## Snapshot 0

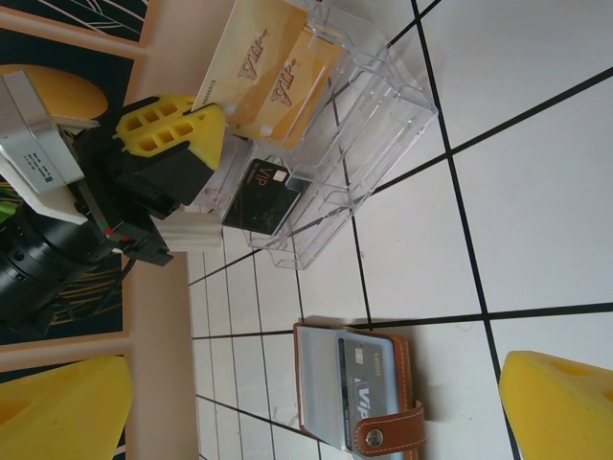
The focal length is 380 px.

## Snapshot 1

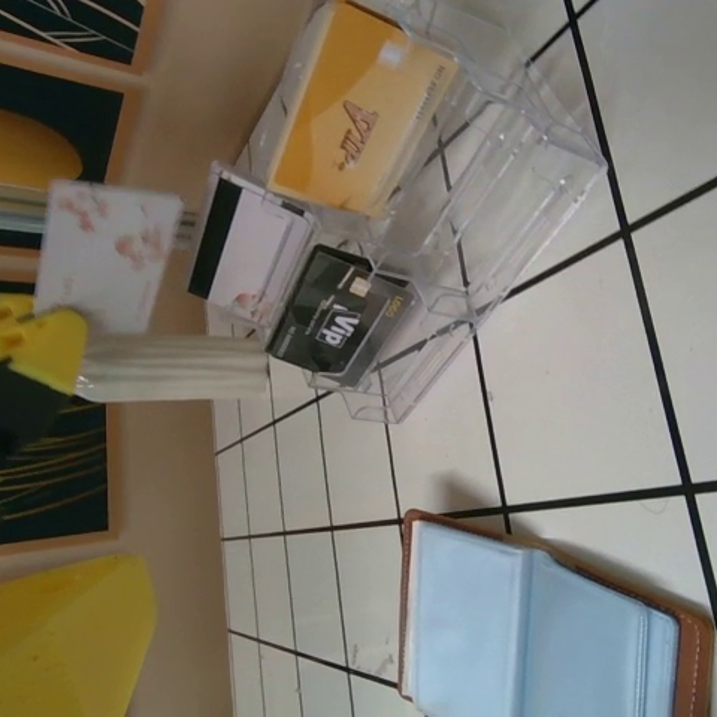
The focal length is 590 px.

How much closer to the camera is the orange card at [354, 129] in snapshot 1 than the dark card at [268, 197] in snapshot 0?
0.071 metres
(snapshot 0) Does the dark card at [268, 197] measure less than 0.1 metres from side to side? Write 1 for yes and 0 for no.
1
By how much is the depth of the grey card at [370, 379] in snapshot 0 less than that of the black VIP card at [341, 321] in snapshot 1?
0.054 metres
